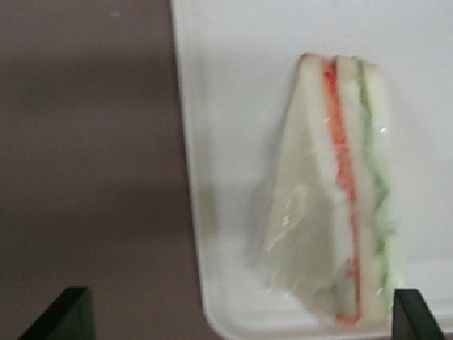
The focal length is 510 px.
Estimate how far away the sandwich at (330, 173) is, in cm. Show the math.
Real size: about 14.8 cm
Endpoints: (330, 59), (330, 318)
Apparent size = 318 - 59 = 259 px
Distance = focal length * real size / apparent size = 510 * 14.8 / 259 = 29.1 cm
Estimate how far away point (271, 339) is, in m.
0.349
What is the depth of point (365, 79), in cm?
30.2
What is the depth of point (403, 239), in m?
0.333
